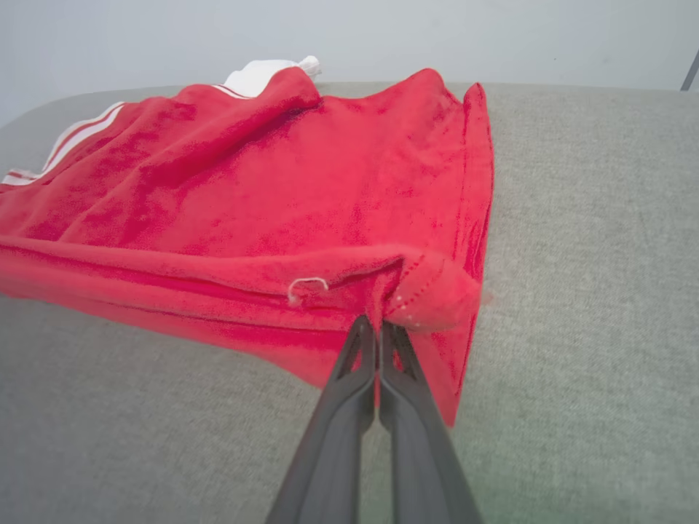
What is the depth value of pixel x=85, y=204, in cm? Roughly is fine. Don't use digits. -> twenty-seven centimetres
Pixel x=159, y=208 is how far from the camera, in cm? Roughly is fine. Don't use digits. -> twenty-five centimetres
Which would the camera see as farther away: pixel x=332, y=138 or pixel x=14, y=410? -> pixel x=332, y=138
Say whether pixel x=116, y=21 is located less than 100 centimetres from the camera that shot this. (Y/N) -> Y
What's the range from the camera to pixel x=528, y=205, in cm? Roughly is fine. Don't use digits. -> twenty centimetres
What is the direct line distance between pixel x=116, y=21 and pixel x=528, y=205, in cm? Roughly is fine. Don't use digits. -> seventy-six centimetres
Range to pixel x=14, y=282, in cm? Roughly is fine. Don't use digits. -> twenty-two centimetres
